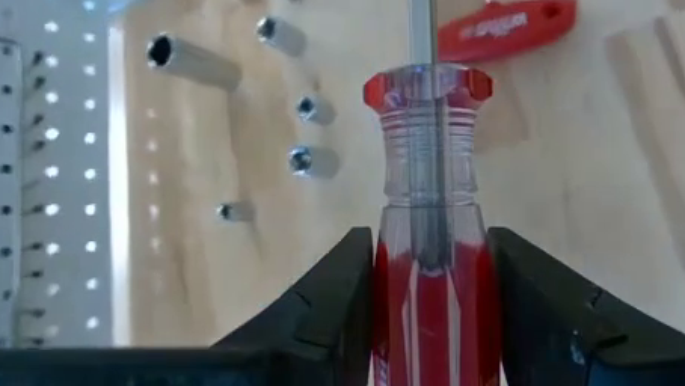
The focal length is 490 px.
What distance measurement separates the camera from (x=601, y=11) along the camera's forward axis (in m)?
0.217

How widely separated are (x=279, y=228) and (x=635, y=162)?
0.651ft

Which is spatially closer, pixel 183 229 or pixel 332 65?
pixel 332 65

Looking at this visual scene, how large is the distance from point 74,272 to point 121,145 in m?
0.097

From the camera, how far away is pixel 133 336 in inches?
14.23

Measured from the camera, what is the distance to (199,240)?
1.100 ft

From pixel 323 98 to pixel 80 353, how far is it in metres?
0.263

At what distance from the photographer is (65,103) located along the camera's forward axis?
345 mm

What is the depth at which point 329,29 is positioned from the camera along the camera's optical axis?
11.49 inches

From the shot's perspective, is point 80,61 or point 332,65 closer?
point 332,65

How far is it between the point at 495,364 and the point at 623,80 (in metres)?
0.180

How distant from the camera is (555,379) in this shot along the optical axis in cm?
6.7

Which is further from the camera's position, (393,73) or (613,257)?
(613,257)

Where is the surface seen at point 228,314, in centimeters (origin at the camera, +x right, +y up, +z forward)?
(-7.0, -7.6, 32.0)

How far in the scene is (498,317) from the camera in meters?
0.090

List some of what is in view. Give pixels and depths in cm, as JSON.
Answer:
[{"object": "red-handled screwdriver", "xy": [427, 270], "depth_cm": 8.8}]

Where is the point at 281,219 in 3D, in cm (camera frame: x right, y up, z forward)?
(-3.6, -1.6, 30.4)

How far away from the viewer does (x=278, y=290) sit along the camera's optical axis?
303mm
